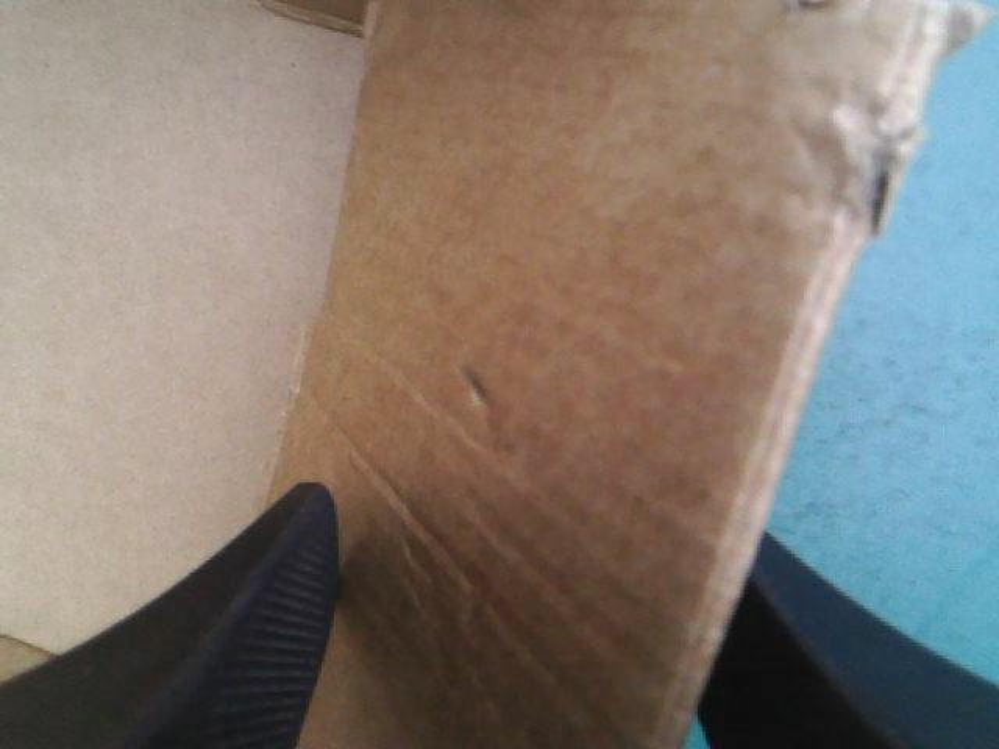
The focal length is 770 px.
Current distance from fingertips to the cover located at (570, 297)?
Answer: roughly 5 centimetres
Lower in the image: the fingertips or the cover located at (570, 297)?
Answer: the fingertips
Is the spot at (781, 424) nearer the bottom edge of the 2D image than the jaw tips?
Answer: no
